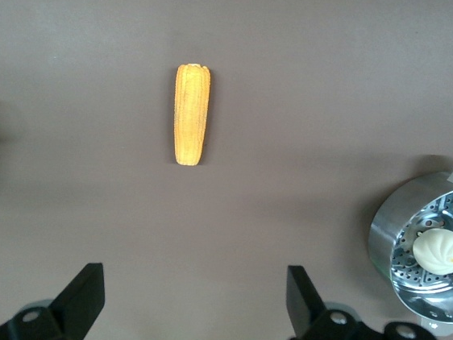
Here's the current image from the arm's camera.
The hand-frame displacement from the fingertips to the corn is 26 millimetres to the left, 92 millimetres up and 305 millimetres forward.
